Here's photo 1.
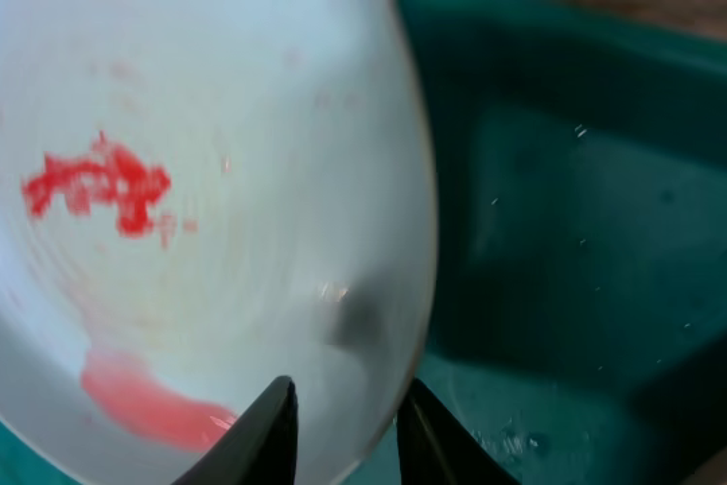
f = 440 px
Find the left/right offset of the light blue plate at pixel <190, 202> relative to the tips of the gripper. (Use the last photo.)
Left by 4.1 cm.

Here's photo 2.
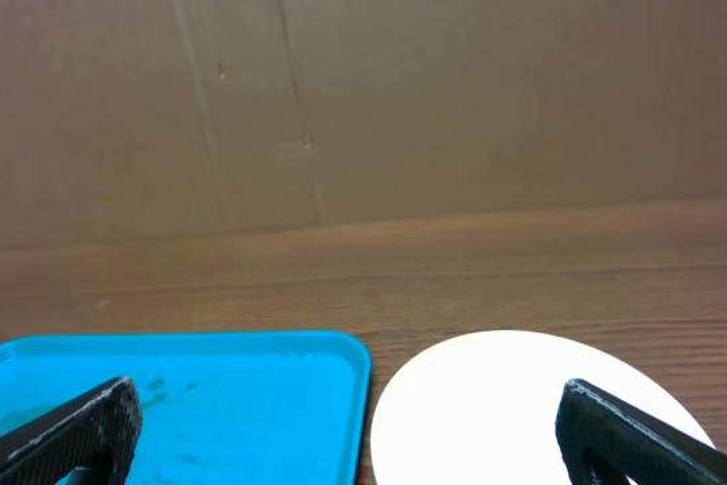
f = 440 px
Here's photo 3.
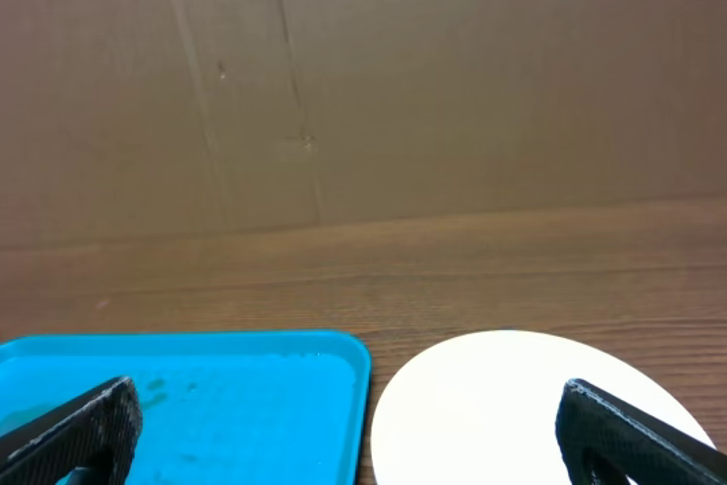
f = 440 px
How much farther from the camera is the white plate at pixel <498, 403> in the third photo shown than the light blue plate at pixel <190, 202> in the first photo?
18.7 cm.

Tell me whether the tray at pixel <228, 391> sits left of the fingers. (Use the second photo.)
Yes.

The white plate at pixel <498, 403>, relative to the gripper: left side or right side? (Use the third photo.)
Right.

